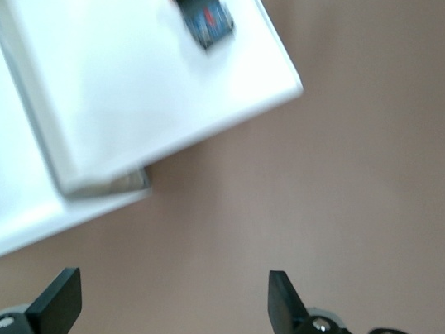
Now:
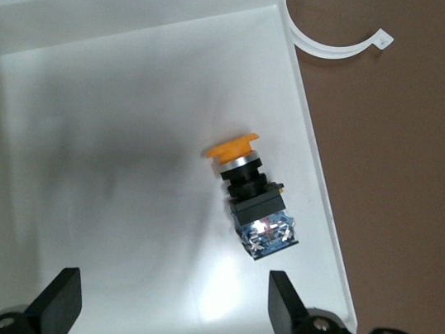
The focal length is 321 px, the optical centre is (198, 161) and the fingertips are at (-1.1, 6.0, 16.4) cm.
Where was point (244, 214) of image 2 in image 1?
[190, 11]
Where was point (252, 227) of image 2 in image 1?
[198, 19]
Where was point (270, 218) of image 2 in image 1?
[209, 8]
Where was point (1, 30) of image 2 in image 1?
out of view
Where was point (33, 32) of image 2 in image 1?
out of view
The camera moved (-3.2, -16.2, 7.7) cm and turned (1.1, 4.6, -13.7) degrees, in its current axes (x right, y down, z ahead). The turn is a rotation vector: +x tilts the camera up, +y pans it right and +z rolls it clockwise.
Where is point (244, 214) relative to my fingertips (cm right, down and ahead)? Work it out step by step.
Same point in image 1: (190, 11)
Lens distortion: small
Corrected for the turn = (190, 11) rotated by (-1.1, -4.6, 13.7) degrees = (199, 18)
Shift in y = 18 - 214 = -196 px
Pixels from centre = 18 - 161 = -143 px
Depth = (focal length × move down - pixels from centre × move ahead) / shift = (321 × (-16.2) - (-143) × 7.7) / (-196) = (-5200.2 - (-1101.1)) / (-196) = -4099.1 / (-196) = 20.9 cm
Right of the camera = (x - centre x) × depth / focal length = (244 - 198) × 20.9 / 321 = 3.0 cm
Down from the camera = (y - centre y) × depth / focal length = (214 - 161) × 20.9 / 321 = 3.5 cm
Offset = (right, down, depth) - fingertips = (3.0, 3.5, 20.9) - (-1.1, 6.0, 16.4) = (4.1, -2.5, 4.5) cm
Is that point where the fingertips would close? no
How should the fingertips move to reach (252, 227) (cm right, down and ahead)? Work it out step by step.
Same point in image 1: (198, 19)
Lens distortion: small
Corrected for the turn = (198, 19) rotated by (-1.1, -4.6, 13.7) degrees = (205, 27)
Shift in y = 27 - 227 = -200 px
Pixels from centre = 27 - 161 = -134 px
Depth = (focal length × move down - pixels from centre × move ahead) / shift = (321 × (-16.2) - (-134) × 7.7) / (-200) = (-5200.2 - (-1031.8)) / (-200) = -4168.4 / (-200) = 20.8 cm
Right of the camera = (x - centre x) × depth / focal length = (252 - 198) × 20.8 / 321 = 3.5 cm
Down from the camera = (y - centre y) × depth / focal length = (227 - 161) × 20.8 / 321 = 4.3 cm
Offset = (right, down, depth) - fingertips = (3.5, 4.3, 20.8) - (-1.1, 6.0, 16.4) = (4.6, -1.7, 4.4) cm
Is that point where the fingertips would close? no
